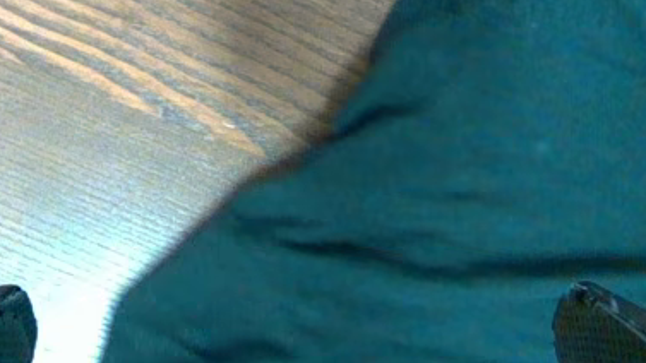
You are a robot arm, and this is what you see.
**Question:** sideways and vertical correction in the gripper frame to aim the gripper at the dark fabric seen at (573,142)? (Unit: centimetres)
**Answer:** right 16.1 / down 8.3

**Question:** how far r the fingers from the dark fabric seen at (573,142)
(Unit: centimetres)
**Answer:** 27.9

